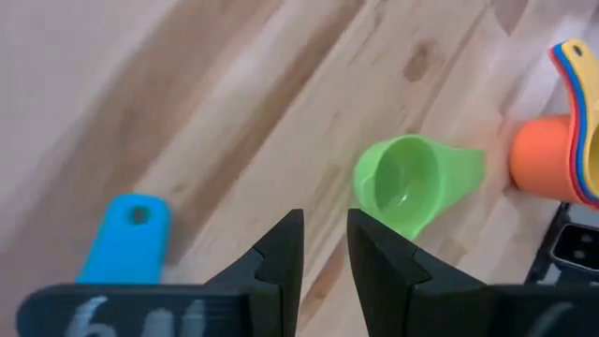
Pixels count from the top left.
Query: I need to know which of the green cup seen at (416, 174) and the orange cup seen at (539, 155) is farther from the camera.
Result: orange cup
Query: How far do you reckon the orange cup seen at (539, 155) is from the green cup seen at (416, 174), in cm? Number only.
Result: 13.2
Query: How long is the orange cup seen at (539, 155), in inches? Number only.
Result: 2.8
